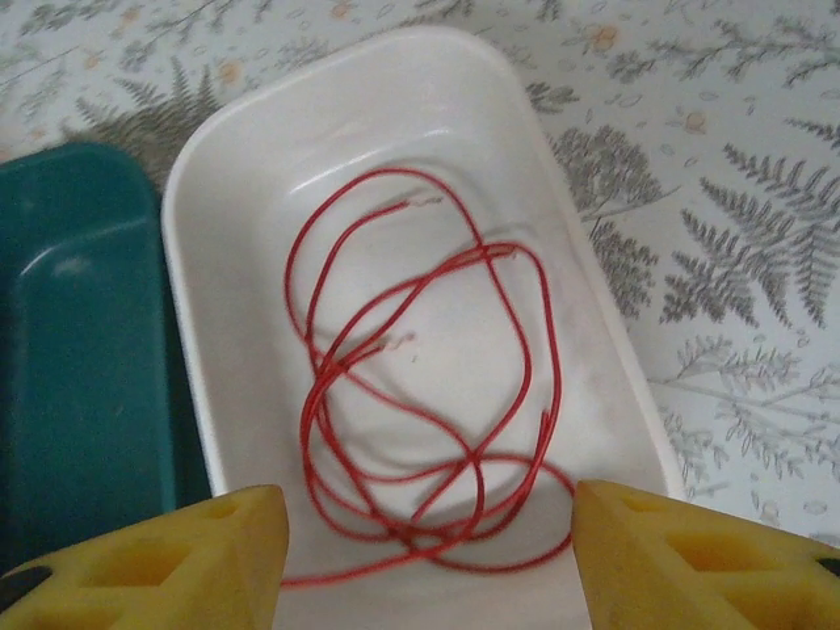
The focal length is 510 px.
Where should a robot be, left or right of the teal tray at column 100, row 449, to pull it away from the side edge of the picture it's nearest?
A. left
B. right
B
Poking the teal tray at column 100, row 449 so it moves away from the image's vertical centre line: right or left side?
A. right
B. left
A
